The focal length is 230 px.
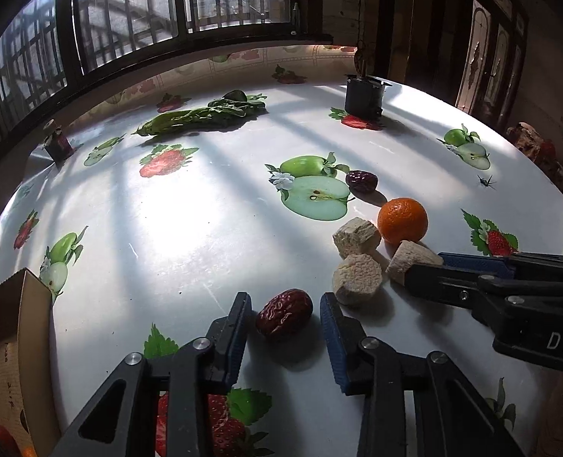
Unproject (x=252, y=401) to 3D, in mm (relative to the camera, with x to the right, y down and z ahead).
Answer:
(-15, 85, 91)

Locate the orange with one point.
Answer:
[402,220]

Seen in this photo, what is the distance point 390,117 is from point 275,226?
0.293m

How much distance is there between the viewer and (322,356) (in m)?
0.106

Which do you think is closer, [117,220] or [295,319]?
[295,319]

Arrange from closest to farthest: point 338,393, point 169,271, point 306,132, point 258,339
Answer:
point 338,393 < point 258,339 < point 169,271 < point 306,132

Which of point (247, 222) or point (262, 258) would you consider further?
point (247, 222)

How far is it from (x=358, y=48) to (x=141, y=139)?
1.341m

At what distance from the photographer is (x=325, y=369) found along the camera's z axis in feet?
0.331

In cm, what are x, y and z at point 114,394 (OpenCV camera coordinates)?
(-5.2, 5.0, 4.4)

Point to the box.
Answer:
(21, 346)

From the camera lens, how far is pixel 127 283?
13.5 centimetres

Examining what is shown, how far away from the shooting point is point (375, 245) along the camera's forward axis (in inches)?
5.25

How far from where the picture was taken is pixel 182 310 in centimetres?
12.4

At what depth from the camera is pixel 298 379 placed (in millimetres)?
98

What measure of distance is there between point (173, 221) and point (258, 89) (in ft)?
1.222

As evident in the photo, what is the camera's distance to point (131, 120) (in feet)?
1.240

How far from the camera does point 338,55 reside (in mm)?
454

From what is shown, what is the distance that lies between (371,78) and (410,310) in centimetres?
33.9
